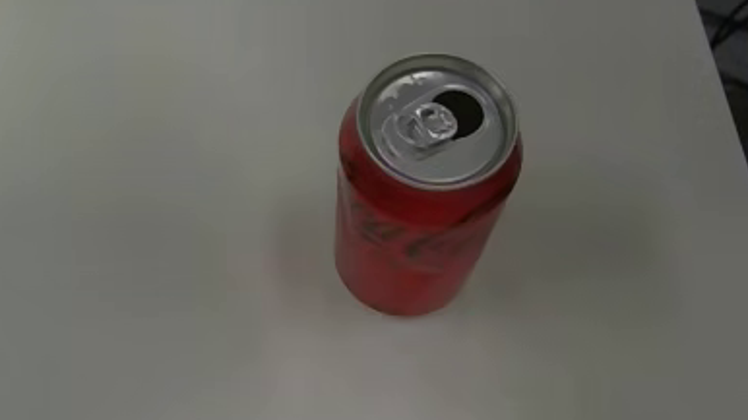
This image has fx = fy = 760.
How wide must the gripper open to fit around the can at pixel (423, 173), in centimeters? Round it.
Approx. 6 cm
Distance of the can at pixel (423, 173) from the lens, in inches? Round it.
Approx. 10 in
